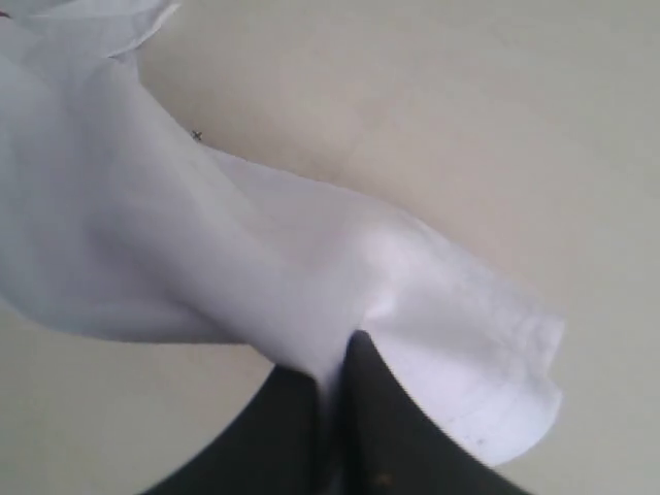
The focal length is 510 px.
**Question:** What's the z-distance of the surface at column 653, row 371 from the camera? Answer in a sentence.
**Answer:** It's 30.7 centimetres away.

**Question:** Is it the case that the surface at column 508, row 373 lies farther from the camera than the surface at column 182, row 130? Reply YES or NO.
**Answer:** NO

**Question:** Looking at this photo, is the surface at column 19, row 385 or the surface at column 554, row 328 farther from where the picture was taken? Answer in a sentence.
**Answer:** The surface at column 19, row 385 is farther.

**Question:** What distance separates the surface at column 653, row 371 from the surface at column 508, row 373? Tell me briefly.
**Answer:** Around 8.4 centimetres.

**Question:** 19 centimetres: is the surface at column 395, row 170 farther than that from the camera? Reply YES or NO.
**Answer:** YES

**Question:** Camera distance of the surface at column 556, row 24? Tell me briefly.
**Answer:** Around 34.8 centimetres.

